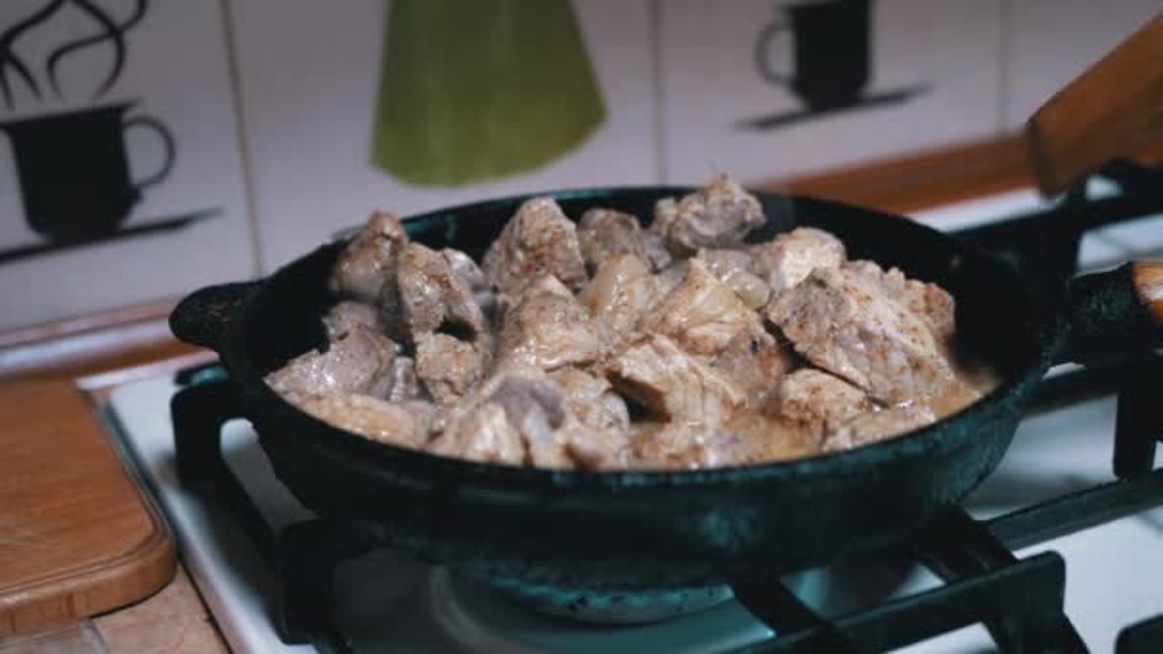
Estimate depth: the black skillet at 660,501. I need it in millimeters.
Around 700 millimeters.
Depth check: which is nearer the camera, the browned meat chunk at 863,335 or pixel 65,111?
It looks like the browned meat chunk at 863,335 is nearer.
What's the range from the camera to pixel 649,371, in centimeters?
Looks like 79.7 centimeters.
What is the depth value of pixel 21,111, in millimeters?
About 1003 millimeters from the camera.
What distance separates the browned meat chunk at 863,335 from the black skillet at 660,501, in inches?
I'd say 5.9 inches.
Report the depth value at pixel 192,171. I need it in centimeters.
About 105.4 centimeters.
